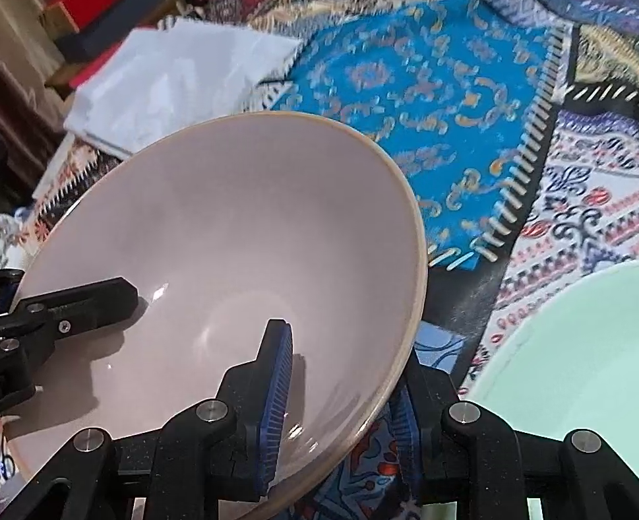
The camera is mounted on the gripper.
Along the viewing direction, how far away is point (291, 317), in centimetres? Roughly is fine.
About 15 centimetres.

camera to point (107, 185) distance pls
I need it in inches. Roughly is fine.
About 6 inches.

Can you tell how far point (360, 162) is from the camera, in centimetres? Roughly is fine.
About 13 centimetres.

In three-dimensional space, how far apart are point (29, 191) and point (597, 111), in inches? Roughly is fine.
About 69 inches.

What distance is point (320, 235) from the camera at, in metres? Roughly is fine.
About 0.15 metres.

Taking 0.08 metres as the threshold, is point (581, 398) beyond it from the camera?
Yep.

